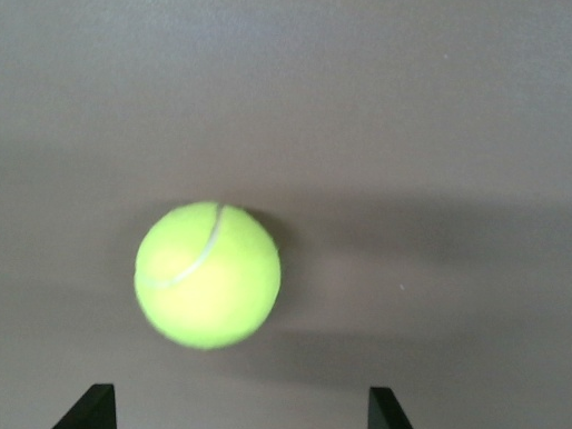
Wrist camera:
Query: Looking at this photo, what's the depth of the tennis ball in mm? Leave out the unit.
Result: 149
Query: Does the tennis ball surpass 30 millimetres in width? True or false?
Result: True.
